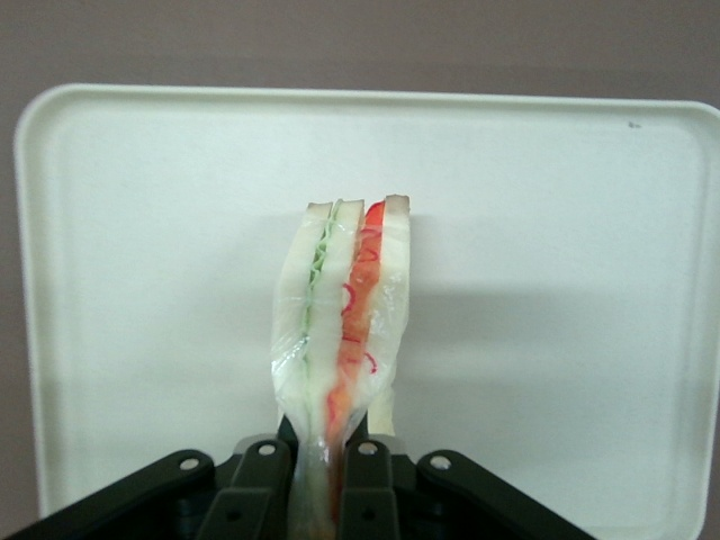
(1) I want the one farther from the camera, the tray at column 563, row 281 or the sandwich at column 343, row 326. Reply in plain English.
Solution: I'd go with the tray.
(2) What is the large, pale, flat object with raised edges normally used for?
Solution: Holding or carrying items
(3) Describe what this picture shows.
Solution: A black gripper is at a clear-wrapped sandwich with green and red fillings, above a white tray on a brownish-grey surface.
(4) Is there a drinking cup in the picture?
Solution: No, there is no drinking cup in the picture.
(5) More than 10 cm between the camera and the point at column 664, row 152? Return a boolean.
Solution: True
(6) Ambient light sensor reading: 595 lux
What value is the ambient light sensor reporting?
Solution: 595 lux
(7) I need to know: is the point at column 407, row 53 over 30 cm from the camera? Return a boolean.
Solution: False
